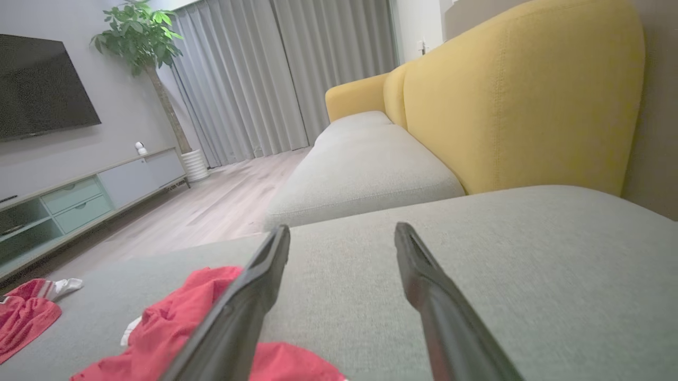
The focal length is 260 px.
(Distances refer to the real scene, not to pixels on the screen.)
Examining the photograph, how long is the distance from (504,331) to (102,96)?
364.7 cm

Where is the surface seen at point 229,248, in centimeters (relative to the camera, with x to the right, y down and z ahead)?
(-20.4, 6.9, 48.2)

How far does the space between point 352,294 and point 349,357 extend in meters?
0.073

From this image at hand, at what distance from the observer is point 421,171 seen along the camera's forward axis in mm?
711

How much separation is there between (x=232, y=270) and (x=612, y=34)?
2.430 feet

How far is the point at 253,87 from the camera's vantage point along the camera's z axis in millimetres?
3624

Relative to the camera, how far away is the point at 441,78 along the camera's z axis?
30.54 inches

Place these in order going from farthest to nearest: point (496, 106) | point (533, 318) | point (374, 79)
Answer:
point (374, 79)
point (496, 106)
point (533, 318)

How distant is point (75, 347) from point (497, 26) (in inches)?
34.12

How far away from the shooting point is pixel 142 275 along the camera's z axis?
0.462 meters

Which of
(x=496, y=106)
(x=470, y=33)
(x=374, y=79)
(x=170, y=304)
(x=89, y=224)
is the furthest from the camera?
(x=374, y=79)

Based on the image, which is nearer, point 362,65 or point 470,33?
point 470,33

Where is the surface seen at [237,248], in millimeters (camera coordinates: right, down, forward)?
(-182, 68, 467)

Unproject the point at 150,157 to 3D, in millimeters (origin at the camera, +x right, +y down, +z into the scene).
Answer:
(-1884, -533, 2559)

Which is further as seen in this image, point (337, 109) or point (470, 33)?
point (337, 109)

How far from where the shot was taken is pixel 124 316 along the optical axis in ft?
1.148

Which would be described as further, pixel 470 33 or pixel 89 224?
pixel 89 224

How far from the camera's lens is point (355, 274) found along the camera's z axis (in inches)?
12.58

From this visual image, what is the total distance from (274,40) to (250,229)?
118.67 inches

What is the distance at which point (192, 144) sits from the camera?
3.785 m

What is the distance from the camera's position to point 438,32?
167.1 cm

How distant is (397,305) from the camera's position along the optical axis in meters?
0.263

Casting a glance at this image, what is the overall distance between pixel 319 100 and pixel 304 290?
3.755m
